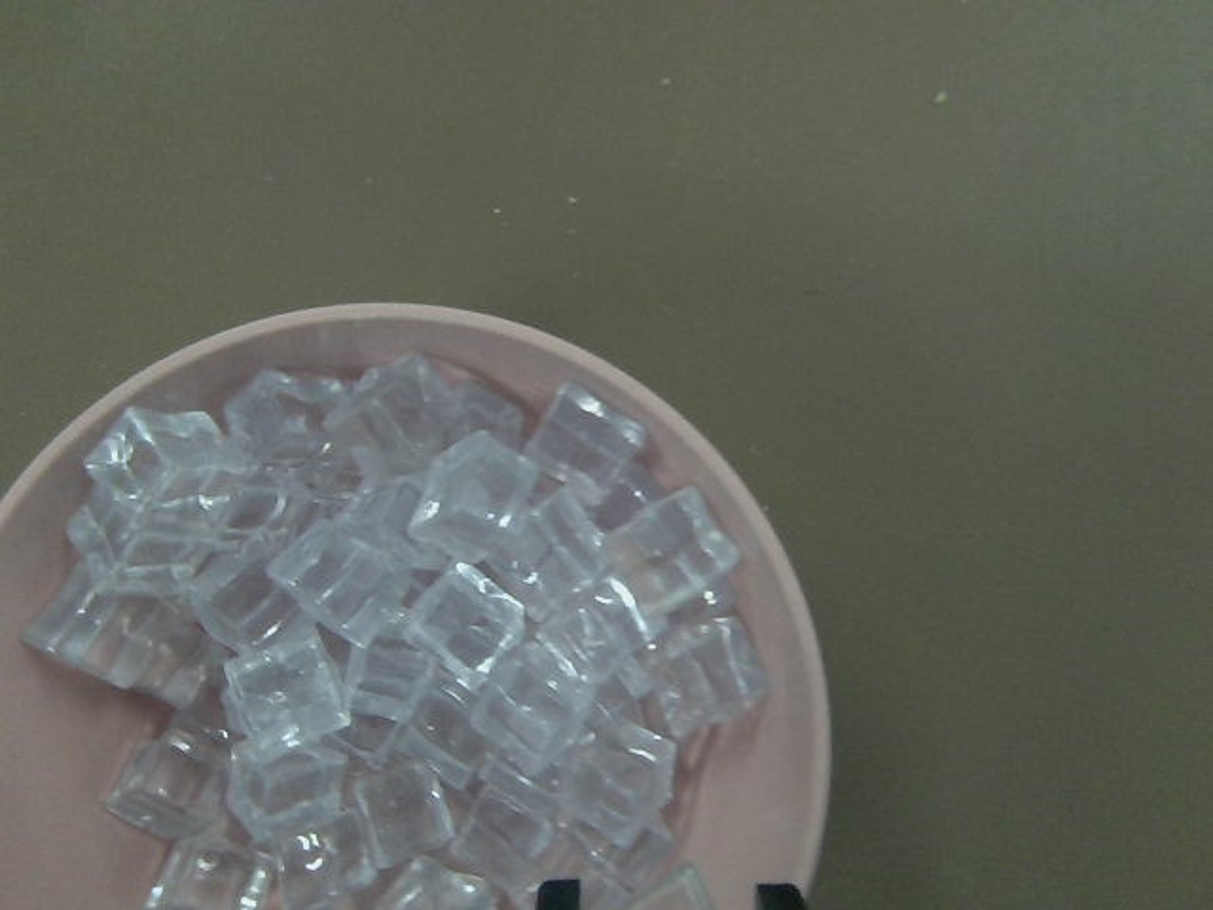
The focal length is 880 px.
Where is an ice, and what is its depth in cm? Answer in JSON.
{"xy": [465, 620], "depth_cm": 22.5}
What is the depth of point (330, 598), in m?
0.228
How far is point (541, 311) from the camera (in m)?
0.292
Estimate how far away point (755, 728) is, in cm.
22.9
